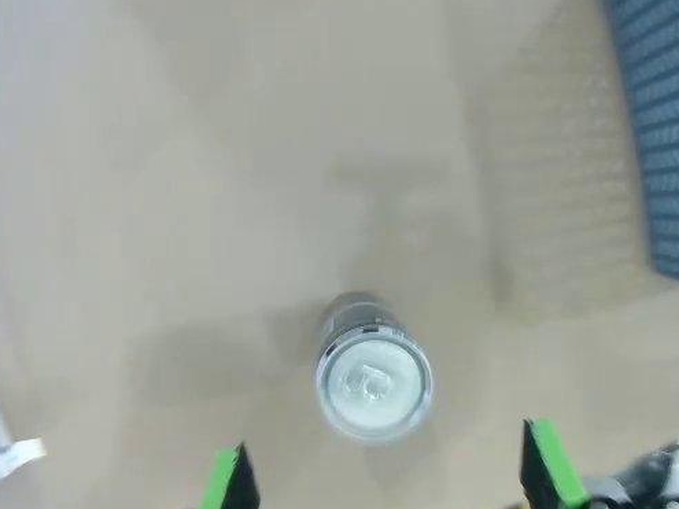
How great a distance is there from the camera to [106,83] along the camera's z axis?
338 mm

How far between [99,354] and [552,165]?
1.244ft

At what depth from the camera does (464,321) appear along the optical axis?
1.181 ft

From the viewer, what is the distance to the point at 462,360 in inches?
14.26

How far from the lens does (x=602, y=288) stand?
14.20 inches

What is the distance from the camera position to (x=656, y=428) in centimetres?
37.4

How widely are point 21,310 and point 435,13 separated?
399 mm

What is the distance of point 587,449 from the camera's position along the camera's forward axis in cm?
37.2

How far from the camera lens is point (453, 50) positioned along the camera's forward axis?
1.122 ft

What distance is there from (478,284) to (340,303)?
0.10 meters

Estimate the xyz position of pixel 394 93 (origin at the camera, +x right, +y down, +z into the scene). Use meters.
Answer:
(0.038, -0.116, 0.344)

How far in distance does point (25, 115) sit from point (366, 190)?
284mm

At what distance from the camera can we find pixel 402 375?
0.711ft

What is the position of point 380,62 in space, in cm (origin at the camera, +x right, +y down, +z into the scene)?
(2.8, -14.0, 34.2)

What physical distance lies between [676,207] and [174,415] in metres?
0.41

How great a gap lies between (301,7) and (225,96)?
0.09 meters

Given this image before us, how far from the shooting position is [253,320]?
0.35m

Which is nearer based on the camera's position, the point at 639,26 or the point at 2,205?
the point at 639,26

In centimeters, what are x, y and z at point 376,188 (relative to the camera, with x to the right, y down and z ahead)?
(2.6, -4.7, 35.0)
